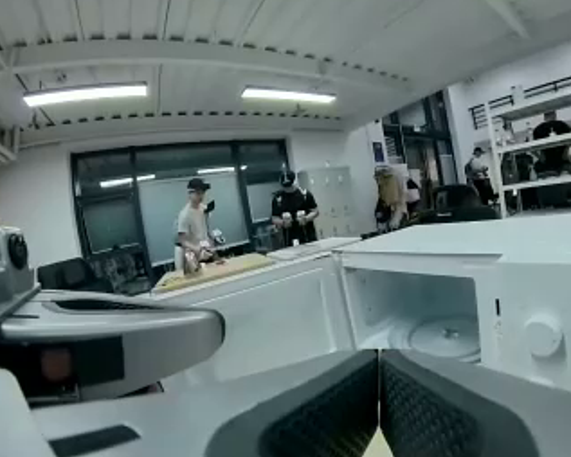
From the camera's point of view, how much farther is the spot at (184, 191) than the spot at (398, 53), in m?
~1.66m.
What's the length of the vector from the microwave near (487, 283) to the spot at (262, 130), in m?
~4.65m.
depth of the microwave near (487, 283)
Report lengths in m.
~0.25m.
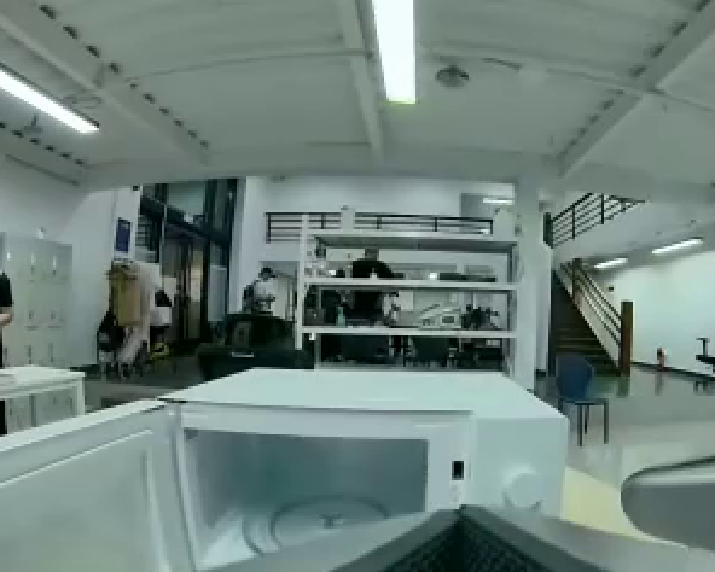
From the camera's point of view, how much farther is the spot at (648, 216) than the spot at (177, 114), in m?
~0.99m.
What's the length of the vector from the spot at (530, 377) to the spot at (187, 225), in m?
~4.99m.
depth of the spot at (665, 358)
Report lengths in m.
~4.19m.
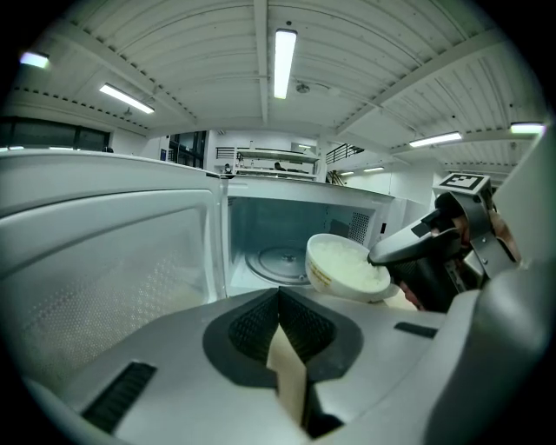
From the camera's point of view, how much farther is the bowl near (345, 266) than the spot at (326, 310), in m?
~0.07m.
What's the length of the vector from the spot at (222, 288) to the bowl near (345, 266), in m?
~0.22m.
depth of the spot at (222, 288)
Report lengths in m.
~0.23m.
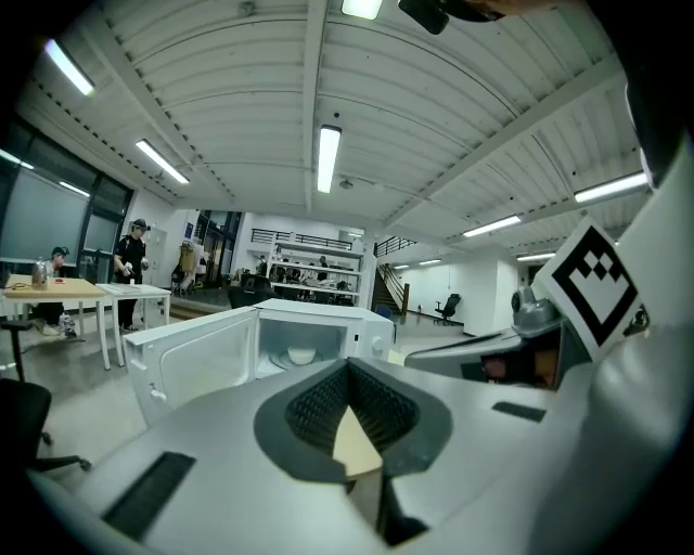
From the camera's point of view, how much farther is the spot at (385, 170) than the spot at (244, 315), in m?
~1.84m.
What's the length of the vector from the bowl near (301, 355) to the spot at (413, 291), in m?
~5.85m.
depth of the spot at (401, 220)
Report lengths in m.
~3.84m.
